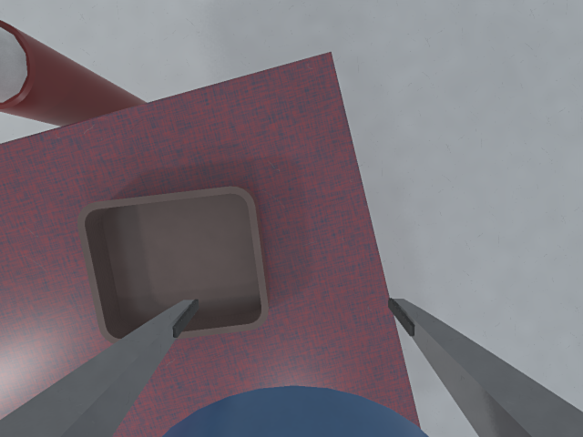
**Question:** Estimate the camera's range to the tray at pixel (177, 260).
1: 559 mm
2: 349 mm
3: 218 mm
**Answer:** 2

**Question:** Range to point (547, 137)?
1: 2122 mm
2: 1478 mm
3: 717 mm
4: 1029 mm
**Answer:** 4

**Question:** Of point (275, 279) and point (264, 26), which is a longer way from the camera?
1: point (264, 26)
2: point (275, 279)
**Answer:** 1

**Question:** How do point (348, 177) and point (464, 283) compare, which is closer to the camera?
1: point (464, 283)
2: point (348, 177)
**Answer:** 2

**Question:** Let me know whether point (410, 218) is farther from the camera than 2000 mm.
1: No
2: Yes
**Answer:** 1

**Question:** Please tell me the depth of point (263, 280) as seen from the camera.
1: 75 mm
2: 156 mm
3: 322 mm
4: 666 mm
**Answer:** 3

